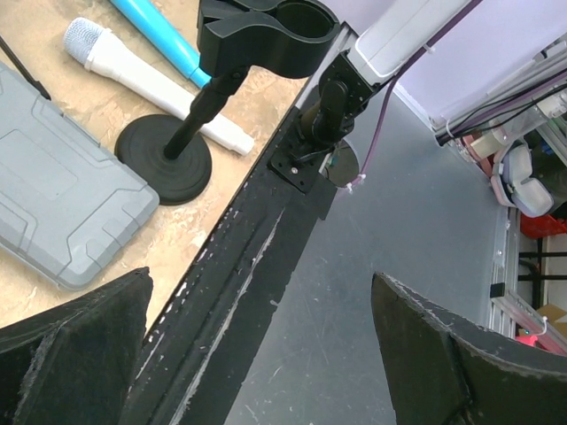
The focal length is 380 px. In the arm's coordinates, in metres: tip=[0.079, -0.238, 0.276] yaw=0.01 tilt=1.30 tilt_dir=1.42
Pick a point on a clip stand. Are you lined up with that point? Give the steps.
Clip stand: pixel (159, 148)
Where the gripper would land if lowered straight down: (125, 337)
Gap right in the picture ≈ 0.001 m
Gap up in the picture ≈ 0.200 m
Picture right, in the arm's axes = (cos(yaw), sin(yaw)) = (cos(0.01), sin(0.01)) = (1.000, 0.010)
Picture up, in the arm's axes = (-sin(yaw), cos(yaw)) = (-0.010, 1.000)
Move = gap right * picture right + gap up * picture up = 0.001 * (1.000, 0.010) + 0.200 * (-0.010, 1.000) = (-0.001, 0.200) m
New position = tip + move = (0.079, -0.238) + (-0.001, 0.200) = (0.078, -0.038) m
Length of the move = sqrt((-0.001)^2 + 0.200^2) = 0.200 m
Lined up (within 0.02 m)? 0.200 >= 0.02, so no
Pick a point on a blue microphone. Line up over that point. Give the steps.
Blue microphone: pixel (165, 40)
Where the gripper would land if lowered straight down: (125, 337)
Gap right in the picture ≈ -0.017 m (measured in the arm's xy plane; from this camera angle, the point appears right of the landing spot)
Gap up in the picture ≈ 0.341 m
Picture right, in the arm's axes = (cos(yaw), sin(yaw)) = (cos(0.01), sin(0.01)) = (1.000, 0.010)
Picture up, in the arm's axes = (-sin(yaw), cos(yaw)) = (-0.010, 1.000)
Move = gap right * picture right + gap up * picture up = -0.017 * (1.000, 0.010) + 0.341 * (-0.010, 1.000) = (-0.020, 0.341) m
New position = tip + move = (0.079, -0.238) + (-0.020, 0.341) = (0.059, 0.103) m
Length of the move = sqrt((-0.020)^2 + 0.341^2) = 0.342 m
Lined up before the move (within 0.02 m)? 0.342 >= 0.02, so no
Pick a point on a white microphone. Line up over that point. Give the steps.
White microphone: pixel (95, 46)
Where the gripper would land if lowered straight down: (125, 337)
Gap right in the picture ≈ -0.085 m
Gap up in the picture ≈ 0.278 m
Picture right, in the arm's axes = (cos(yaw), sin(yaw)) = (cos(0.01), sin(0.01)) = (1.000, 0.010)
Picture up, in the arm's axes = (-sin(yaw), cos(yaw)) = (-0.010, 1.000)
Move = gap right * picture right + gap up * picture up = -0.085 * (1.000, 0.010) + 0.278 * (-0.010, 1.000) = (-0.088, 0.277) m
New position = tip + move = (0.079, -0.238) + (-0.088, 0.277) = (-0.009, 0.039) m
Length of the move = sqrt((-0.088)^2 + 0.277^2) = 0.291 m
Lined up before the move (within 0.02 m)? 0.291 >= 0.02, so no
